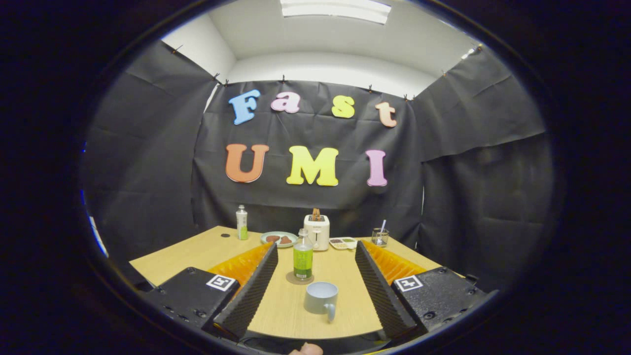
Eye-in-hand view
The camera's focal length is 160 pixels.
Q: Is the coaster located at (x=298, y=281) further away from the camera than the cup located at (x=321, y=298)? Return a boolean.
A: true
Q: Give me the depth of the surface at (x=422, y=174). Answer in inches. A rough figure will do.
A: About 44 inches from the camera.
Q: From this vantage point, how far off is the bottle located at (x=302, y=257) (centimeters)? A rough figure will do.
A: 43 centimeters from the camera.
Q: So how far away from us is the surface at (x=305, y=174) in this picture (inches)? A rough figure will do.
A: 42 inches or so.
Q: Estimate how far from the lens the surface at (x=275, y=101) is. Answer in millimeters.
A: Close to 1083 millimeters.
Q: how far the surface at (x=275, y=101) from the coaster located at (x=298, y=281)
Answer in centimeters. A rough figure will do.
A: That's roughly 132 centimeters.
